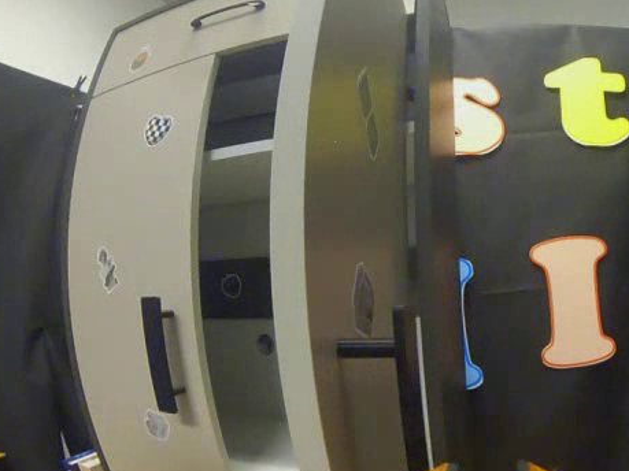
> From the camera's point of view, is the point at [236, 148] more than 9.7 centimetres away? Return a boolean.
True
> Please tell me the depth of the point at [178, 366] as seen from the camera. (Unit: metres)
0.186 metres.
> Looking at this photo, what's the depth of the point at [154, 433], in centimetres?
19.4 centimetres.
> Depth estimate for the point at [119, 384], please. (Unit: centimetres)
20.3 centimetres.
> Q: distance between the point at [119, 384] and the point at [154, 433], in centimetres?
3.2 centimetres.
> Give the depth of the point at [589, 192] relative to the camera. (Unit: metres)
0.296 metres.
